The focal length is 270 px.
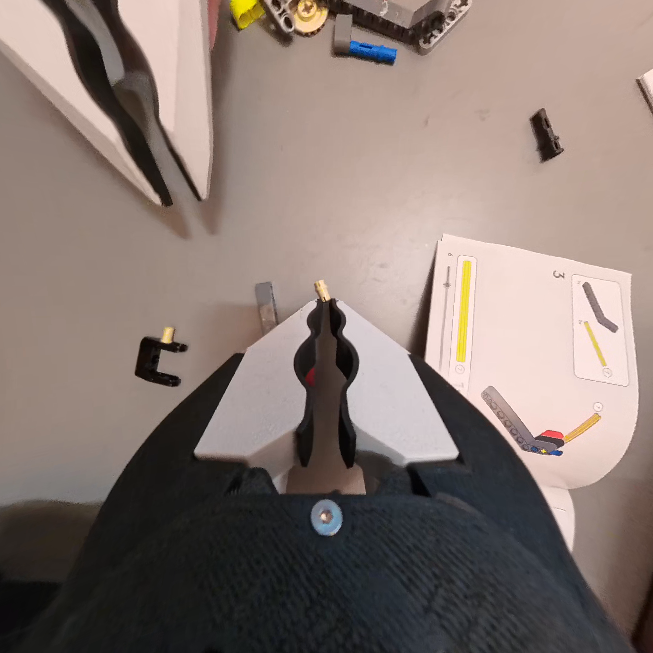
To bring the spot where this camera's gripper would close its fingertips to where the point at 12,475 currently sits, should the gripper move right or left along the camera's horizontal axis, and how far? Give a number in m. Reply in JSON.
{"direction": "left", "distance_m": 0.196}

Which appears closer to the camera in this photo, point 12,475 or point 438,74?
point 438,74

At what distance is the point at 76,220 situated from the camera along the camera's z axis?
0.510ft

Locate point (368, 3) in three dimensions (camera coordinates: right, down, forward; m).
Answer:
(0.020, -0.155, 0.132)

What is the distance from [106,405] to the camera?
0.166m

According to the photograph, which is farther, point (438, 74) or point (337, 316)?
point (438, 74)

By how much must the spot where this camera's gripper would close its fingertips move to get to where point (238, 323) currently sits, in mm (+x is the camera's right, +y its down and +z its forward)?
(-51, 13, 6)

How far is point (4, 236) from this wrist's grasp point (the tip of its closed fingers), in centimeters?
18.8

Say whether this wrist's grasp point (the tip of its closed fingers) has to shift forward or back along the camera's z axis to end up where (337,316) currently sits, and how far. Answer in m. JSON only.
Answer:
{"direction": "back", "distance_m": 0.034}

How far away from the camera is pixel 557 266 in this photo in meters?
0.147

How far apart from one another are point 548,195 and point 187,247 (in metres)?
0.199

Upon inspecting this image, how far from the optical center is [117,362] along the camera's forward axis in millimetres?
163

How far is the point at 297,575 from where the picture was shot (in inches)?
1.69

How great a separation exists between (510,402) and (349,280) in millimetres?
102

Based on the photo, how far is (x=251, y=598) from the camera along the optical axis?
0.134ft

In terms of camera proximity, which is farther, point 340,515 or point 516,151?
point 516,151

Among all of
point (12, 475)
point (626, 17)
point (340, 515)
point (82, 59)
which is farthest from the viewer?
point (12, 475)

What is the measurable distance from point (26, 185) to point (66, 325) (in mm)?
81

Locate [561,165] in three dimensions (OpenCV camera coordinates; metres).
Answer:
(0.124, -0.085, 0.145)

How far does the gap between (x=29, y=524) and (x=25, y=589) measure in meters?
0.045

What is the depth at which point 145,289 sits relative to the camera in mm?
158

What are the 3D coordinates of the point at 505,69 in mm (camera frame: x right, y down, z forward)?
(92, -132, 141)

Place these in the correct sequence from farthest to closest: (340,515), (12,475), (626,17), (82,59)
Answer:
(12,475) > (626,17) > (82,59) > (340,515)

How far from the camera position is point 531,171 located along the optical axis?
14.6 centimetres

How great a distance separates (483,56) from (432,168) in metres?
0.059

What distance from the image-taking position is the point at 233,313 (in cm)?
15.8

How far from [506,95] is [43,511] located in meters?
0.362
